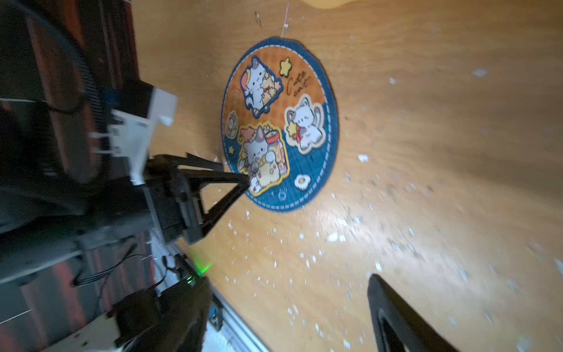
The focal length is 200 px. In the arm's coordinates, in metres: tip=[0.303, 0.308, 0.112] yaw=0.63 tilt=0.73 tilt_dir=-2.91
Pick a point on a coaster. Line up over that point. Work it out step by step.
Coaster: at (278, 114)
Where the gripper would land: (360, 217)
Gap right in the image ≈ -0.092 m
Gap up in the image ≈ 0.087 m
Image right, in the arm's axes = (cos(yaw), sin(yaw)) = (cos(0.63), sin(0.63)) = (0.808, 0.589)
Image up, in the arm's axes = (-sin(yaw), cos(yaw)) = (-0.589, 0.808)
Move = gap right × image right + gap up × image up = -0.092 × (0.808, 0.589) + 0.087 × (-0.589, 0.808) = (-0.126, 0.016) m
Goal = tip + move = (0.303, 0.308) + (-0.126, 0.016) = (0.177, 0.324) m
Length of the move = √((-0.126)² + 0.016²) = 0.127 m
Lined up before moving (within 0.02 m)? 0.127 ≥ 0.02, so no
